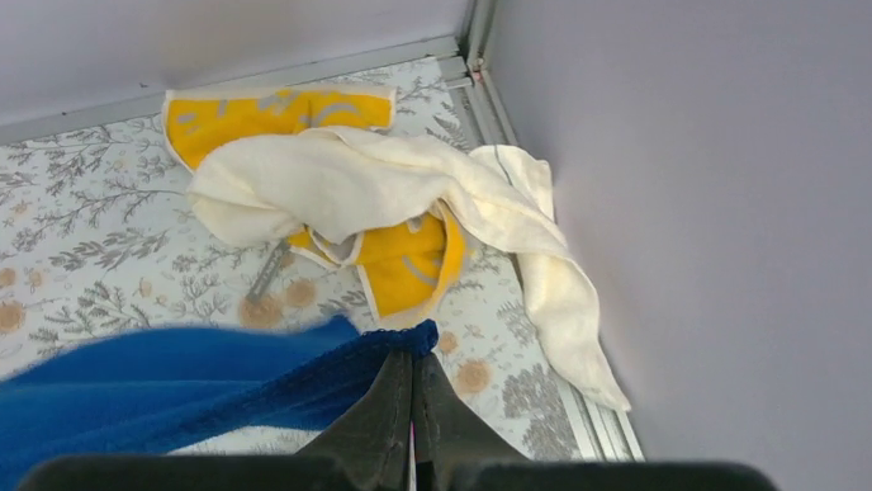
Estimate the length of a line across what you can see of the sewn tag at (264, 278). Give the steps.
True size ≈ 6.8 cm
Endpoints: (251, 302), (287, 240)
Size in the image = √((287 − 251)² + (302 − 240)²) = 72 px
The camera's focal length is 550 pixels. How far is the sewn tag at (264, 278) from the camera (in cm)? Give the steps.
Depth = focal length × true size ÷ size in the image = 550 × 6.8 ÷ 72 = 51.9 cm
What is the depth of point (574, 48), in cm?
45.7
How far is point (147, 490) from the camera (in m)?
0.033
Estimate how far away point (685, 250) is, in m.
0.401
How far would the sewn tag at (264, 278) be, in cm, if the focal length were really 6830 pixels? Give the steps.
Depth = focal length × true size ÷ size in the image = 6830 × 6.8 ÷ 72 = 645.1 cm
